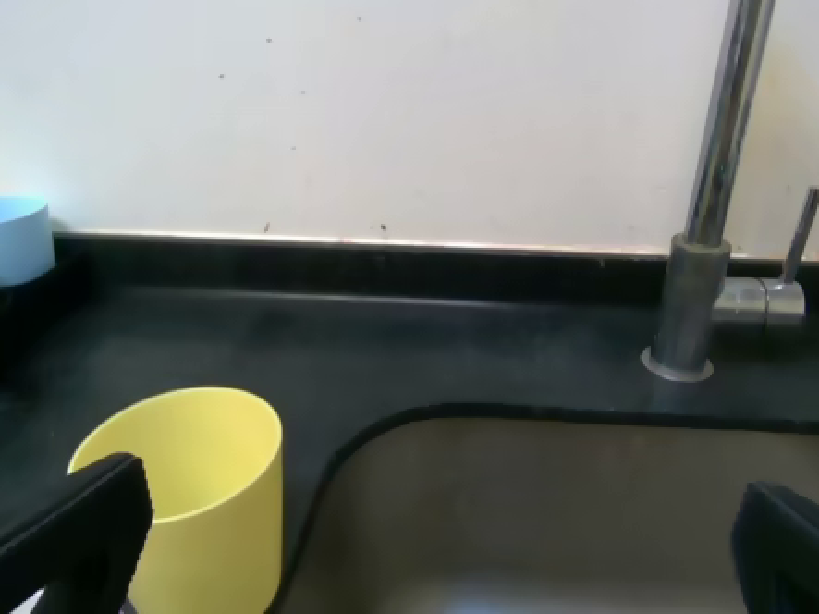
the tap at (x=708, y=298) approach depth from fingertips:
28 cm
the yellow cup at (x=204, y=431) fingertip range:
20 cm
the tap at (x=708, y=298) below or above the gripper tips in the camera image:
above
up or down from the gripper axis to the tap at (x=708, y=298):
down
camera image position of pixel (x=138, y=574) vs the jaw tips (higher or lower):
lower
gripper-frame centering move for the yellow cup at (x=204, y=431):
left by 11 cm and down by 11 cm
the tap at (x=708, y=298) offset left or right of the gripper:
right by 17 cm
